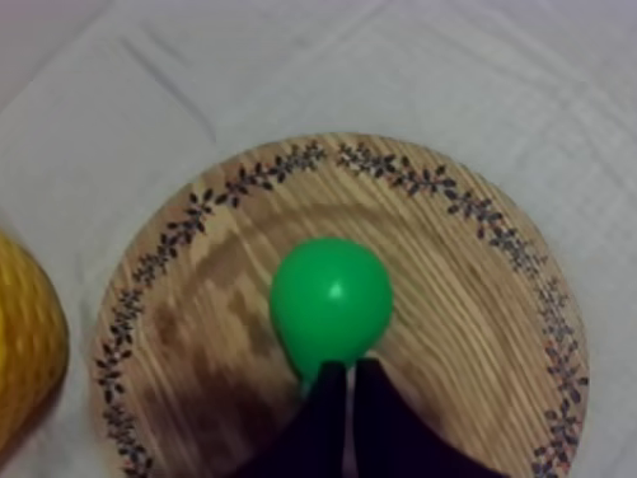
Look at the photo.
the wooden board @ 477,350 distance to camera: 288 millimeters.
the point at 465,319 camera range: 296 millimeters.
true distance the wooden board @ 477,350 to the point at 465,319: 21 millimeters.
the point at 544,413 range from camera: 262 millimeters.
the point at 532,196–the point at 326,148 distance: 146 millimeters.
lens-to-point at 532,196 distance: 314 millimeters.
